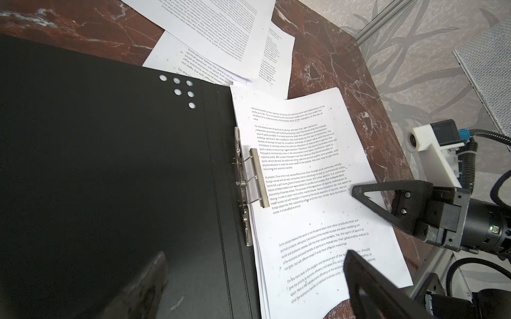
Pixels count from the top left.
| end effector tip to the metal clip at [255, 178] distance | 12 cm |
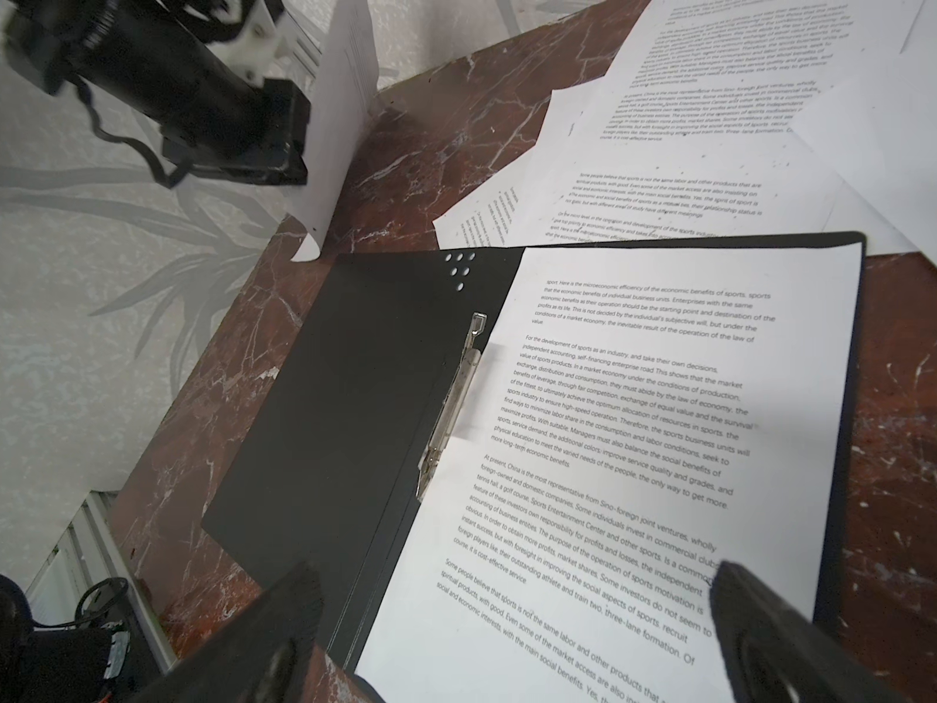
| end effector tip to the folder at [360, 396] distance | 30 cm |
